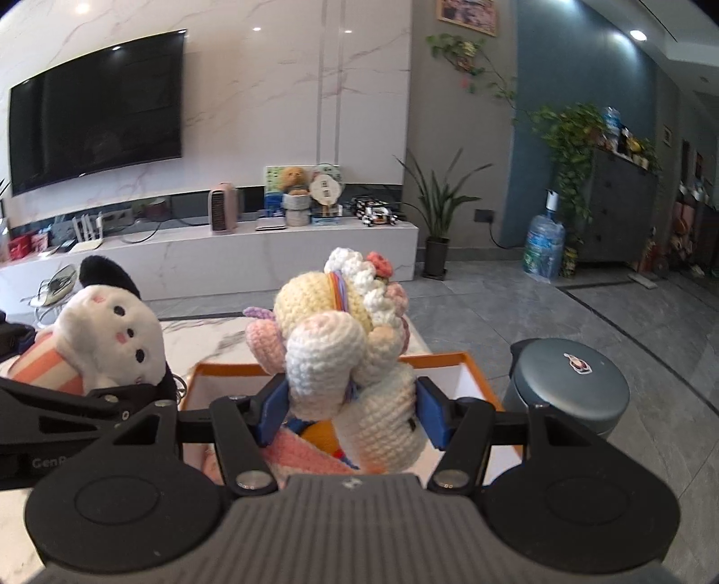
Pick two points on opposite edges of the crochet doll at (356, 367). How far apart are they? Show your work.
Real span ≈ 5.2 cm
Edges: (290, 410), (408, 335)
Span in the image = sqrt((408 - 290)^2 + (410 - 335)^2) = 140 px
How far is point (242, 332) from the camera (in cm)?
58.7
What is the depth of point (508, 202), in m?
2.064
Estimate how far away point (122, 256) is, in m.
1.364
